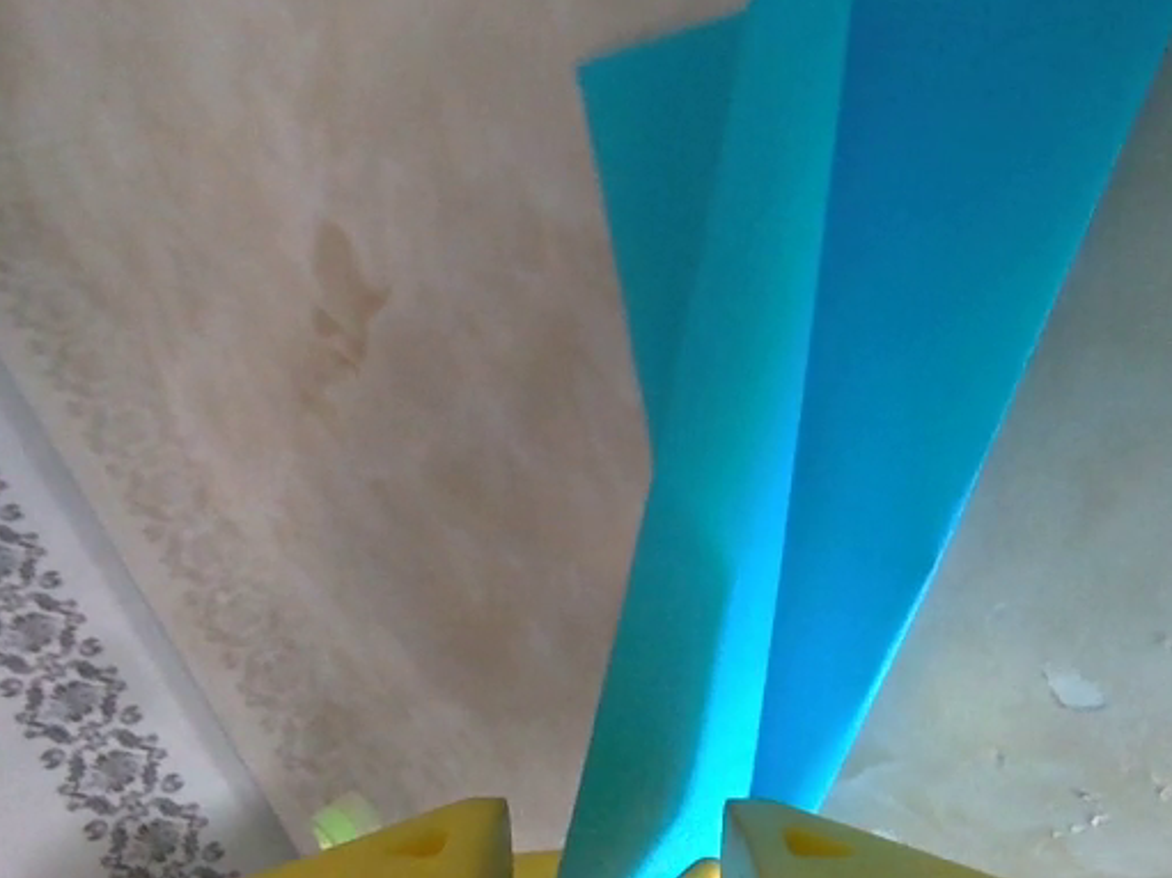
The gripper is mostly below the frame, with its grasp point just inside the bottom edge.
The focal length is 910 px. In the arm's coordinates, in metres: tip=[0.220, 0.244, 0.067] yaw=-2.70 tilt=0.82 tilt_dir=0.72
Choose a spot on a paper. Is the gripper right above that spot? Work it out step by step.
Paper: pixel (909, 289)
Going straight down, the gripper lands at: (890, 601)
Error right in the picture ≈ -0.009 m (measured parallel to the ground, though from here the point appears right of the landing spot)
Error up in the picture ≈ 0.041 m
Picture right, in the arm's axes = (cos(yaw), sin(yaw)) = (cos(-2.70), sin(-2.70)) = (-0.904, -0.427)
Picture up, in the arm's axes = (-sin(yaw), cos(yaw)) = (0.427, -0.904)
Move = error right · picture right + error up · picture up = -0.009 · (-0.904, -0.427) + 0.041 · (0.427, -0.904) = (0.026, -0.033) m
New position = tip + move = (0.220, 0.244) + (0.026, -0.033) = (0.246, 0.211) m
Distance to move = √(0.026² + (-0.033)²) = 0.042 m
Lined up (within 0.02 m)? 0.042 ≥ 0.02, so no
